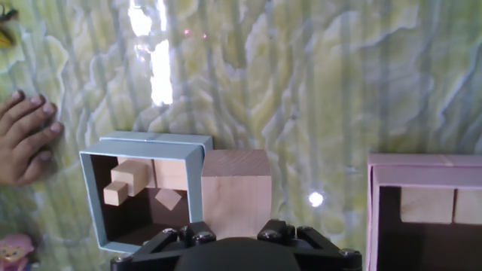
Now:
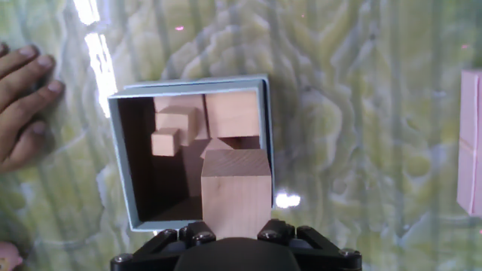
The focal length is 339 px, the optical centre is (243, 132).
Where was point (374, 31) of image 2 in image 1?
[295, 113]
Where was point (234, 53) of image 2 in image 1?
[186, 117]
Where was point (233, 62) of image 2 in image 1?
[186, 124]
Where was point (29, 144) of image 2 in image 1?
[37, 168]
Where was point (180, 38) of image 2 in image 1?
[146, 101]
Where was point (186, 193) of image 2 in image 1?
[150, 218]
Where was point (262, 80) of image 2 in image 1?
[200, 146]
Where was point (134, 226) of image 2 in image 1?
[101, 245]
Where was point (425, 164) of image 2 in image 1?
[340, 223]
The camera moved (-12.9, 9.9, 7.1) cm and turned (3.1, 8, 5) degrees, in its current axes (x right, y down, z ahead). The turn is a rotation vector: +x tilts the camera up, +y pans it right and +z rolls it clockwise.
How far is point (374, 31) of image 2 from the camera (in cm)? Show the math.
Match in image 1: (295, 113)
Lens distortion: small
Without the rotation = (295, 113) rotated by (-3.1, -8, -5) degrees = (246, 129)
Shift in x = 246 - 374 = -128 px
Pixels from centre = 246 - 243 = 3 px
Depth = (focal length * move right - pixels from centre * move ahead) / shift = (339 * (-12.9) - 3 * 7.1) / (-128) = (-4373.1 - 21.3) / (-128) = -4394.4 / (-128) = 34.3 cm
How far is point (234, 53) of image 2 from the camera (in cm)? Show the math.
Match in image 1: (186, 117)
Lens distortion: small
Without the rotation = (186, 117) rotated by (-3.1, -8, -5) degrees = (136, 142)
Shift in x = 136 - 234 = -98 px
Pixels from centre = 136 - 243 = -107 px
Depth = (focal length * move right - pixels from centre * move ahead) / shift = (339 * (-12.9) - (-107) * 7.1) / (-98) = (-4373.1 - (-759.7)) / (-98) = -3613.4 / (-98) = 36.9 cm
